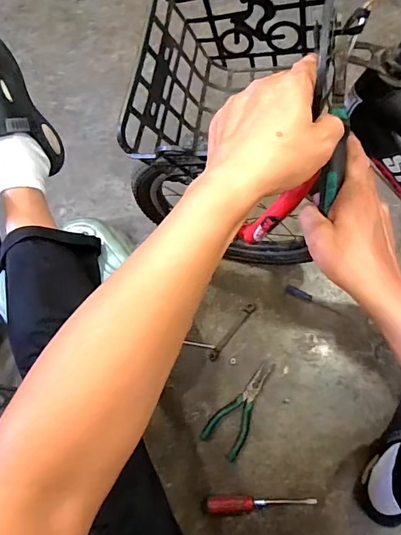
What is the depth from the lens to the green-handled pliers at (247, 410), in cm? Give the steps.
Edges: (273, 364), (230, 461)
Actual size across the line of sight ≈ 20.7 cm
Size in the image = √((273 − 230)² + (461 − 364)²) = 106 px
Focal length ≈ 430 px
Distance from the camera = focal length × actual size ÷ size in the image = 430 × 20.7 ÷ 106 = 84.0 cm
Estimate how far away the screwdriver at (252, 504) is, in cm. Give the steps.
Edges: (203, 503), (317, 503)
Actual size across the line of sight ≈ 20.7 cm
Size in the image = 317 − 203 = 114 px
Distance from the camera = focal length × actual size ÷ size in the image = 430 × 20.7 ÷ 114 = 78.1 cm
